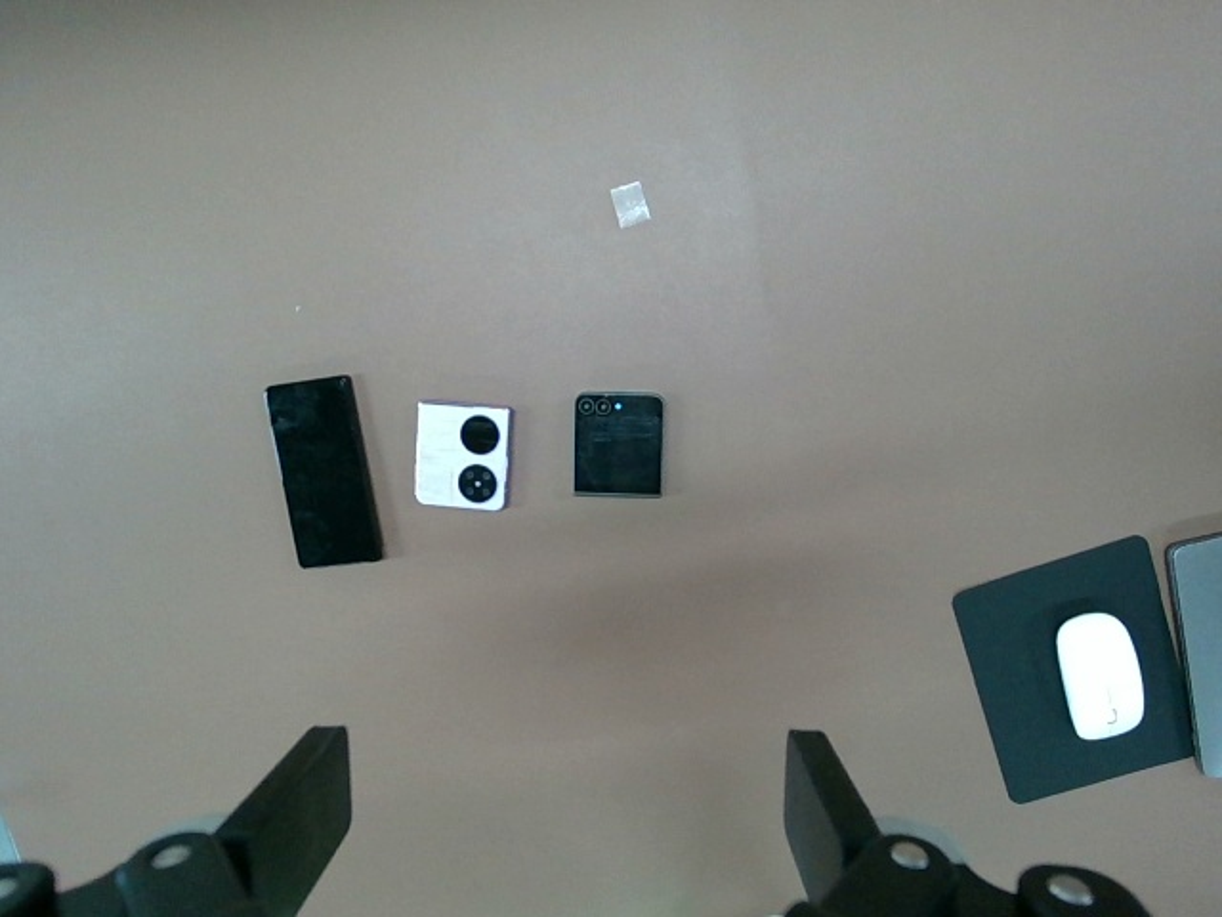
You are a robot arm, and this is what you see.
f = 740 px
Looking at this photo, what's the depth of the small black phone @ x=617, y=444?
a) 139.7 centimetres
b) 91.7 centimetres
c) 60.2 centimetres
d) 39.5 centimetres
c
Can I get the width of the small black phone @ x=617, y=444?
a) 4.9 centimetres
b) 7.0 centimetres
b
